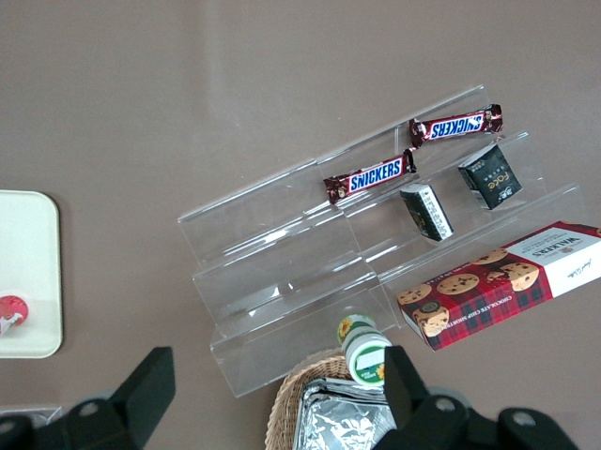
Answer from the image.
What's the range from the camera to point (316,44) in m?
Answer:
0.553 m.
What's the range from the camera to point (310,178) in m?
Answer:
0.574 m.
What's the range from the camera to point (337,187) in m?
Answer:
0.519 m.
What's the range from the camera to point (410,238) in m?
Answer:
0.595 m.
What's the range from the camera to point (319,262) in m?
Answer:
0.589 m.
